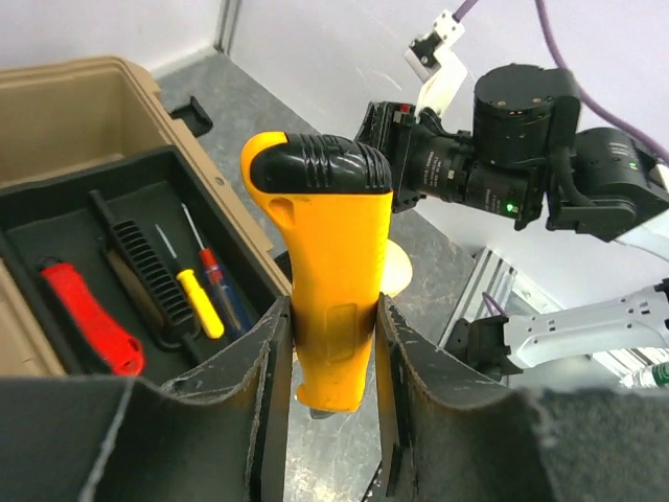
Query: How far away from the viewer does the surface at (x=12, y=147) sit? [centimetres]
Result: 50.9 centimetres
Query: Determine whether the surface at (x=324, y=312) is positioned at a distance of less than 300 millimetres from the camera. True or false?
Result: True
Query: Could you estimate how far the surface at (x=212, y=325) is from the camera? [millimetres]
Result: 435 millimetres
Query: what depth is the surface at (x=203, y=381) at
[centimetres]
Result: 7.5 centimetres
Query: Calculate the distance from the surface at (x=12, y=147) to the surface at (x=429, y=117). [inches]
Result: 20.2 inches
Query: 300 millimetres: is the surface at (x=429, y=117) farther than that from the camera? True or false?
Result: True
